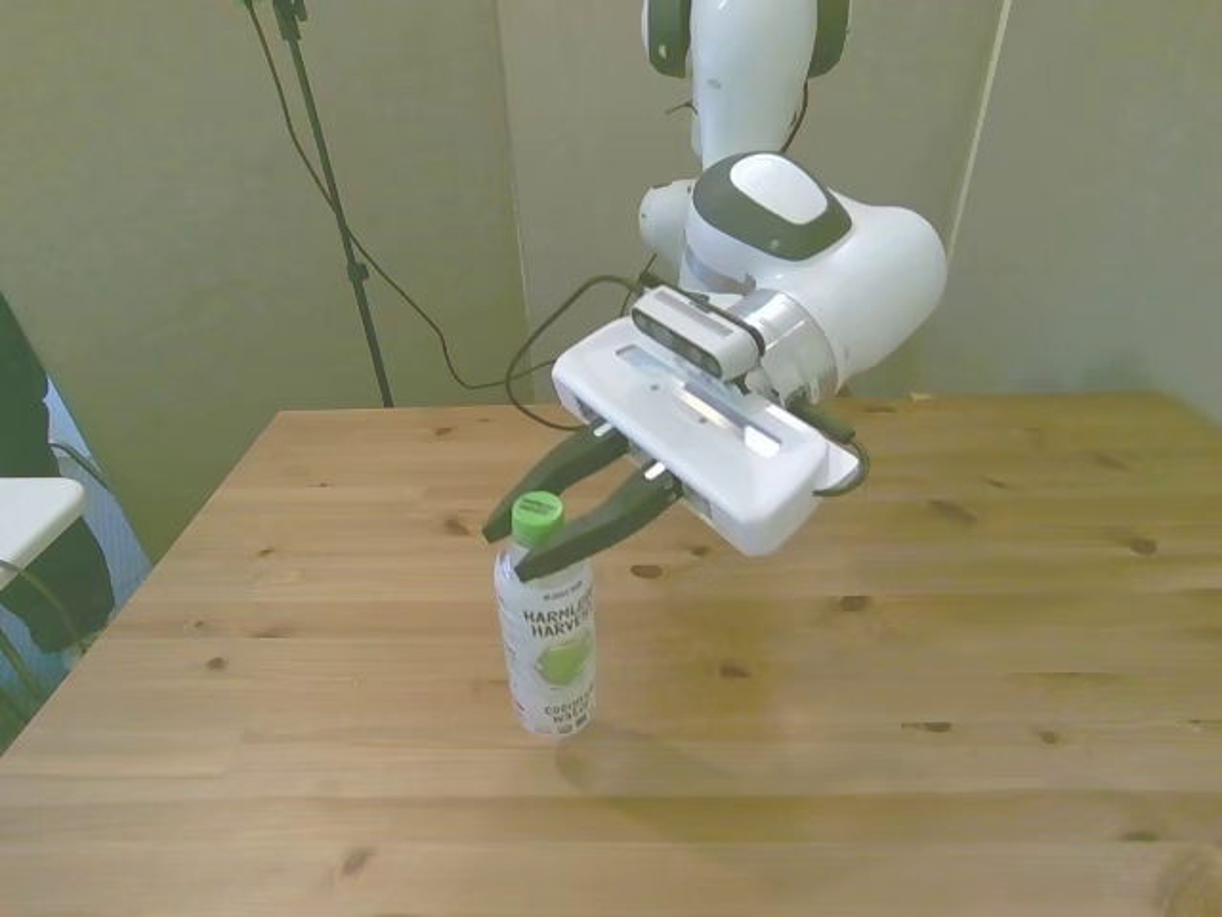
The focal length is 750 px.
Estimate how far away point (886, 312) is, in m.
0.463
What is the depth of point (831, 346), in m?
0.450
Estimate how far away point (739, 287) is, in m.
0.507
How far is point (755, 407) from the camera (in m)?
0.434
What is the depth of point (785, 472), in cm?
39.7
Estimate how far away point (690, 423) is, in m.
0.438
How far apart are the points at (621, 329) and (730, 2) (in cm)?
29.7
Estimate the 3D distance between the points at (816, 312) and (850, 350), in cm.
3.4
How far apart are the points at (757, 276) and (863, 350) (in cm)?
8.3
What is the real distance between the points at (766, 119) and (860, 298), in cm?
25.5
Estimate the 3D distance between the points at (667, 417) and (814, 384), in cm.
9.1
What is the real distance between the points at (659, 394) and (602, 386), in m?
0.040
